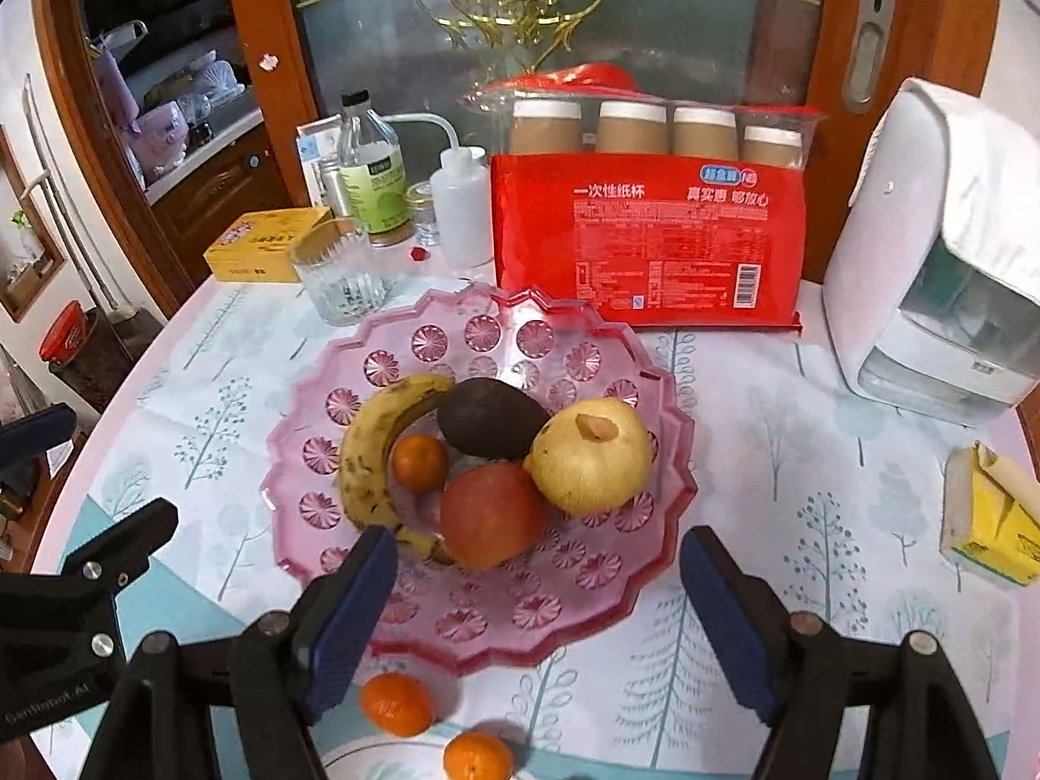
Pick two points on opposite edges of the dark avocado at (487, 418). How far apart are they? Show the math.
True size ≈ 5.7 cm
Endpoints: (465, 455), (509, 384)
Size in the image = √((509 - 465)² + (455 - 384)²) = 84 px
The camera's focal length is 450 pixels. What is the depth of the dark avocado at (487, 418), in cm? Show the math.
Depth = focal length × true size / size in the image = 450 × 5.7 / 84 = 30.5 cm
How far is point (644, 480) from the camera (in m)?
0.245
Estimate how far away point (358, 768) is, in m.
0.205
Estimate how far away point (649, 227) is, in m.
0.326
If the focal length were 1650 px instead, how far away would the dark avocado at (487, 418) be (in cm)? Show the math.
Depth = focal length × true size / size in the image = 1650 × 5.7 / 84 = 112.0 cm
